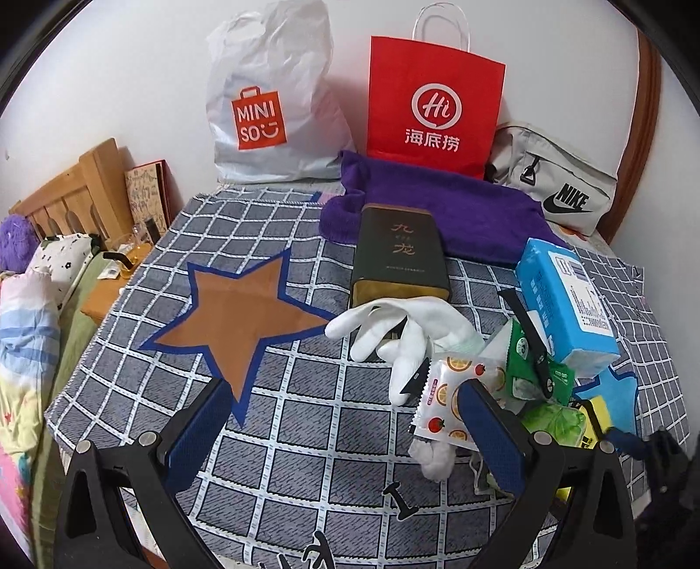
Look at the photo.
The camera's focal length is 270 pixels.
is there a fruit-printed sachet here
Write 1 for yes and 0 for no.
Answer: 1
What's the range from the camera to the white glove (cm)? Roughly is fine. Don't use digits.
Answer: Nineteen centimetres
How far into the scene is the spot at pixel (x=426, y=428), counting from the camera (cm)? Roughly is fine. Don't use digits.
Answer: Sixteen centimetres
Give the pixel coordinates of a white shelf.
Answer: Not in this picture
